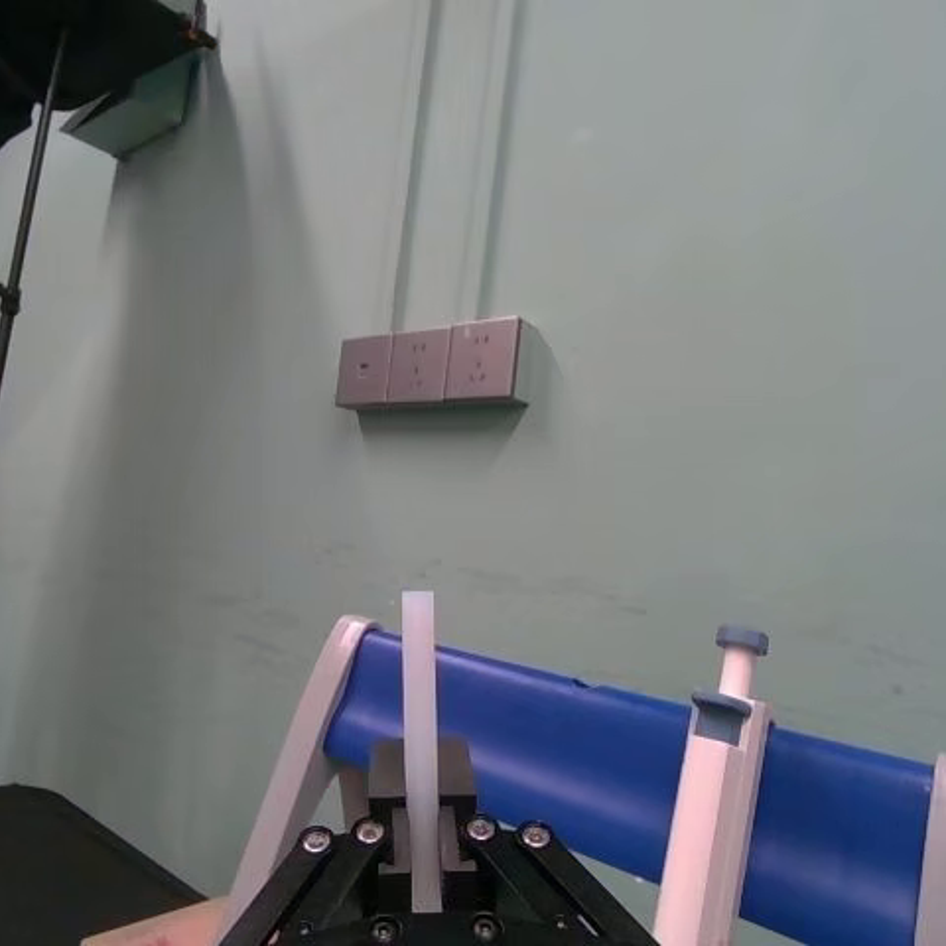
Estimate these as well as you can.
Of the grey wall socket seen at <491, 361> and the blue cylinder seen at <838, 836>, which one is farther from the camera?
grey wall socket
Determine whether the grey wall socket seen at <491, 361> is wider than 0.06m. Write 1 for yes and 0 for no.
1
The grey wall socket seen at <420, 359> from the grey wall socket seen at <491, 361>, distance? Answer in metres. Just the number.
0.100
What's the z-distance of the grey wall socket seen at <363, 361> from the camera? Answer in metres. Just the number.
0.954
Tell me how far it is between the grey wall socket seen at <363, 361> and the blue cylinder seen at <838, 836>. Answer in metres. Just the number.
0.762
